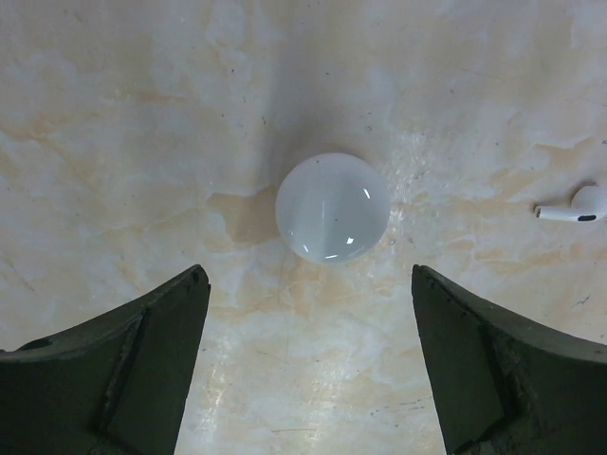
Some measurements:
Input: can u tell if the white earbud at [589, 204] is left or right of gripper
Output: right
Input: Along the tool's pointing axis, how far past the tip is the white earbud at [589, 204] in centimeters? Leave out the unit.
Output: 3.9
